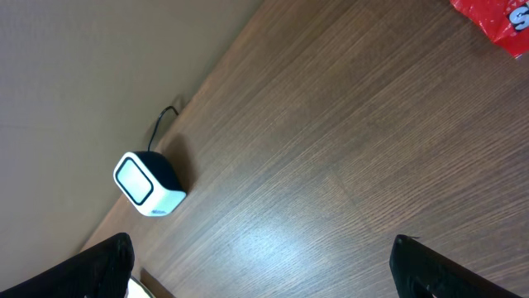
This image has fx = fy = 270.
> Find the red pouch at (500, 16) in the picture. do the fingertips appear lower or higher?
lower
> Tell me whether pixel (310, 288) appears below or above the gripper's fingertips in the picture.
below
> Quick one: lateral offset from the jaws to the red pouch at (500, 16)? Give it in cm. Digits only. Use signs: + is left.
-22.9
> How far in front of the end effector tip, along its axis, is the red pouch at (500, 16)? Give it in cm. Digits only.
21.7
